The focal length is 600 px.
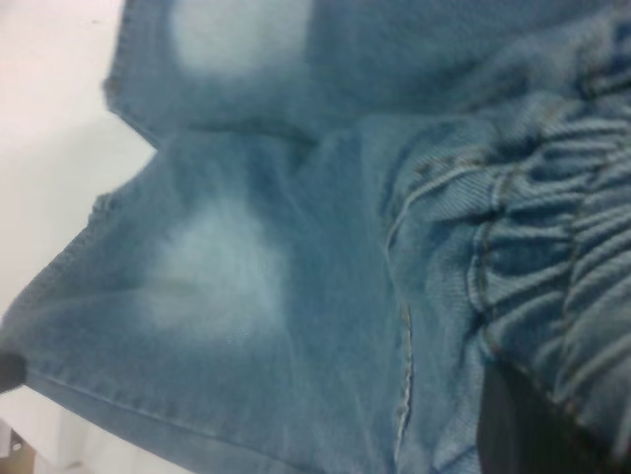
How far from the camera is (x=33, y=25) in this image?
73.6 centimetres

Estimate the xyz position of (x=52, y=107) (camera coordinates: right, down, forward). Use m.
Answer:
(-0.286, -0.150, 0.673)

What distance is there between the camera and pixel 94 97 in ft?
1.945

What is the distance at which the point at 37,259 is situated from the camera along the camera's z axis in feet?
2.221

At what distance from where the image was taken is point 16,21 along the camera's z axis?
78.5cm

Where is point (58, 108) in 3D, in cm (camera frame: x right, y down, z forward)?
(-27.3, -14.6, 65.8)

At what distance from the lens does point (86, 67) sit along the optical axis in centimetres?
61.0

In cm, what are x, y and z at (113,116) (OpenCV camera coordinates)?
(-18.0, -11.6, 55.4)

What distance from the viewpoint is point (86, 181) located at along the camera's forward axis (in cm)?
59.5

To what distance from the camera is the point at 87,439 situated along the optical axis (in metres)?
0.545

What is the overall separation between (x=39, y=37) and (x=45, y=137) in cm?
13.1

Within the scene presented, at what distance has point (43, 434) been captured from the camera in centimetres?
61.5

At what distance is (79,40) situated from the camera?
62.8 centimetres
